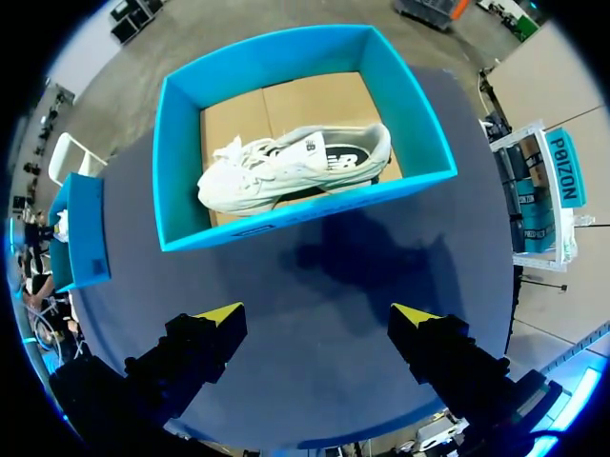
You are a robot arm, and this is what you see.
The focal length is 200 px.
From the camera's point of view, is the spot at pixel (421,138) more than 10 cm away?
yep
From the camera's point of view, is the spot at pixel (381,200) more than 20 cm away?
yep
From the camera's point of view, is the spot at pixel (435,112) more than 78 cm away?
nope
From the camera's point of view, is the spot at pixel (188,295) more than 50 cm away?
nope
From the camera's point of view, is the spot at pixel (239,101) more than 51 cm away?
nope
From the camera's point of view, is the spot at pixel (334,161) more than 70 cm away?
nope
